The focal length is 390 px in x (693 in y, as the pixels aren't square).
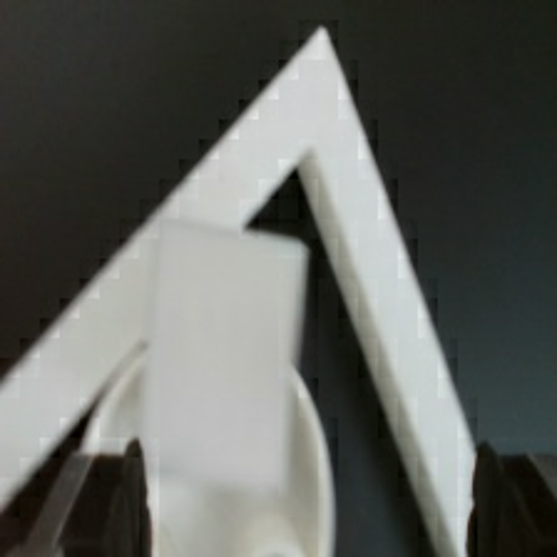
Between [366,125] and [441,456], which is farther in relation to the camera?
[366,125]

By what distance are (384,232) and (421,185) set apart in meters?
0.047

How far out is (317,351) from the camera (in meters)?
0.184

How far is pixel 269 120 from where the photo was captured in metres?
0.149

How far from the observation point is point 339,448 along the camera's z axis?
187 mm

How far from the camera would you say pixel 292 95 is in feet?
0.495

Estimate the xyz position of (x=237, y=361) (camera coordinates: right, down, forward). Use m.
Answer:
(-0.012, 0.014, 0.107)

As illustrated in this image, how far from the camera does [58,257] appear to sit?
16.3 cm

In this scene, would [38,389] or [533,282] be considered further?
[533,282]

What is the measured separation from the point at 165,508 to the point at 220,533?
0.024 meters

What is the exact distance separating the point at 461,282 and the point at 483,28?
73 mm

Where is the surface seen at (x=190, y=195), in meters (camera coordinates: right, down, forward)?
(-0.034, -0.016, 0.144)

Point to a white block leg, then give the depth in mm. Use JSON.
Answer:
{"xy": [225, 336], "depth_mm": 107}

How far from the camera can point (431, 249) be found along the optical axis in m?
0.194

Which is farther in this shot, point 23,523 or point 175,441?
point 23,523

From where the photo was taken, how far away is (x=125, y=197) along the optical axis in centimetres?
16.7

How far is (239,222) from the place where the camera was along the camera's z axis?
0.147m

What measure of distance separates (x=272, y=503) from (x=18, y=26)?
15.4cm
